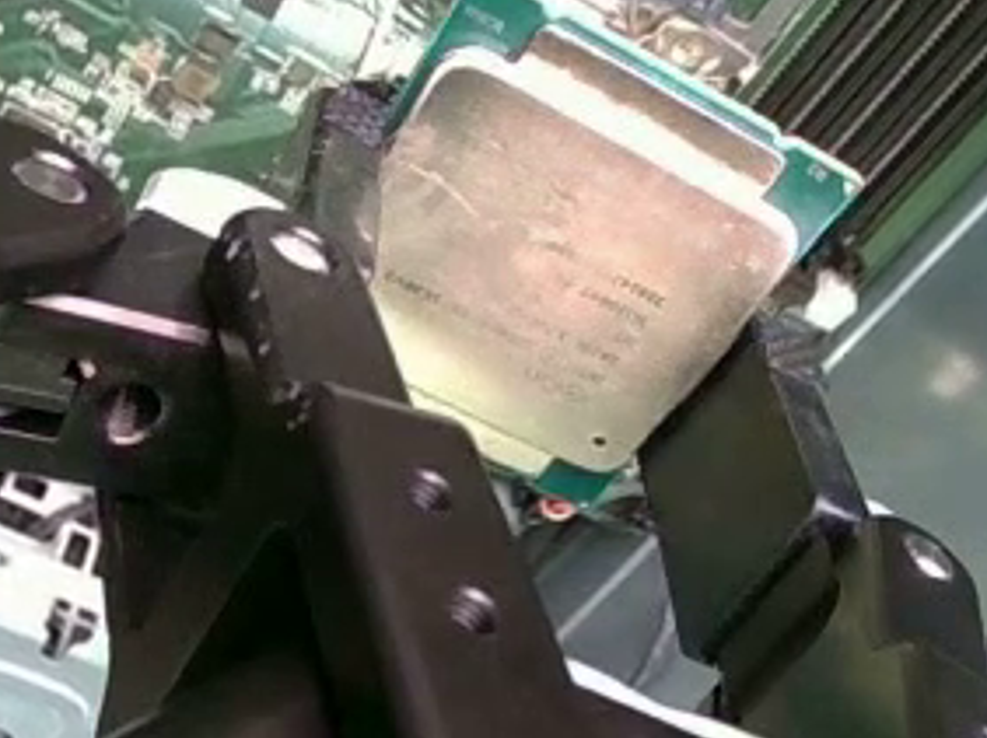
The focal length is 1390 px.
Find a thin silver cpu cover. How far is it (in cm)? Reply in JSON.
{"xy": [572, 257], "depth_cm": 14.9}
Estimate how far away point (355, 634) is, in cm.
7.9
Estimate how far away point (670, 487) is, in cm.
15.3
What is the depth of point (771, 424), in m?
0.140
